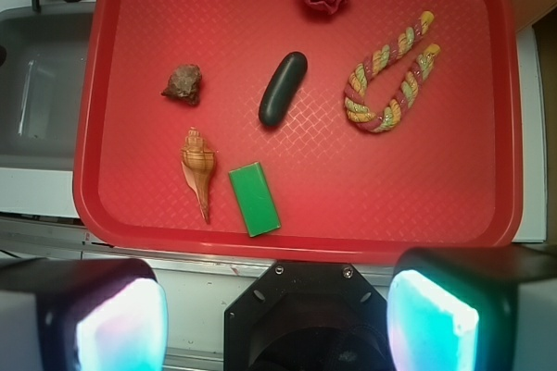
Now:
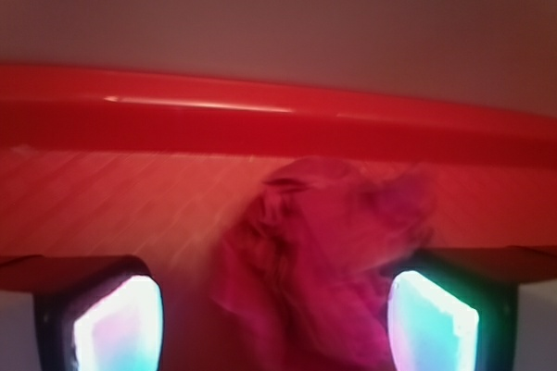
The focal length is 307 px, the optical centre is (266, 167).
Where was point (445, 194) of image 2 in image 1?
out of view
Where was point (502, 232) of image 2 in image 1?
[412, 0]
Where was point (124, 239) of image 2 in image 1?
out of view
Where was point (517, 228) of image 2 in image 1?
[422, 0]
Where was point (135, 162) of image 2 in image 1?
out of view
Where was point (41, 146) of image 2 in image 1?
out of view
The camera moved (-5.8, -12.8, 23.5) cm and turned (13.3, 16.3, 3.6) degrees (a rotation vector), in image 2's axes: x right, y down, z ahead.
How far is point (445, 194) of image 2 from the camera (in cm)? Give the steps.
Same point in image 1: out of view, so can't triangulate
Estimated depth ≈ 12.5 cm
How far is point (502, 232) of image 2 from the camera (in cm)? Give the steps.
Same point in image 1: (412, 0)
Lens distortion: too large to triangulate
Estimated depth ≈ 12.7 cm
